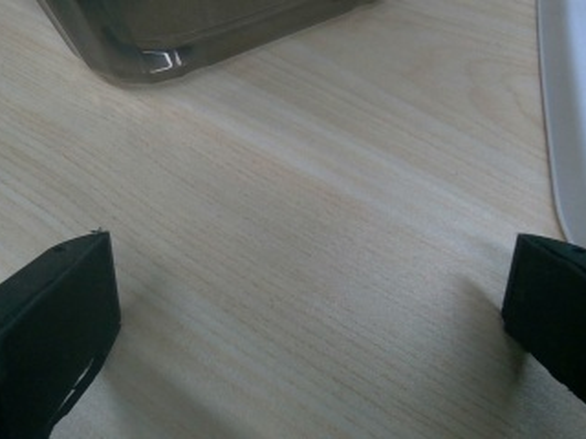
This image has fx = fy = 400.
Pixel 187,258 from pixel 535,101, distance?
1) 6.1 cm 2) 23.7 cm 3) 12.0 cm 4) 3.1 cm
3
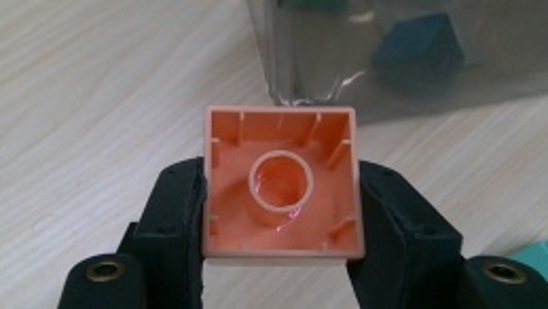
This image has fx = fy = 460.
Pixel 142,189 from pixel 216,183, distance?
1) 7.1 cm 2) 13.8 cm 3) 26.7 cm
2
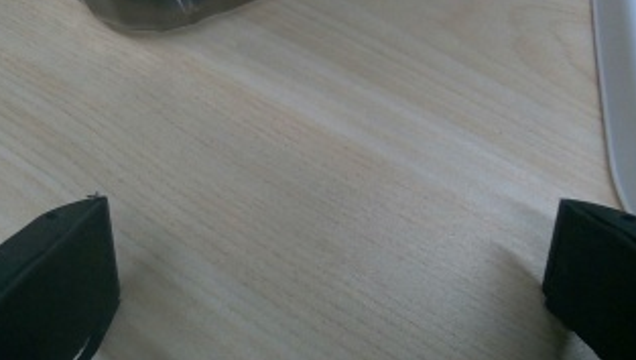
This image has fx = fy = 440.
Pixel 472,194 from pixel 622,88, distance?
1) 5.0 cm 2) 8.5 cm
1
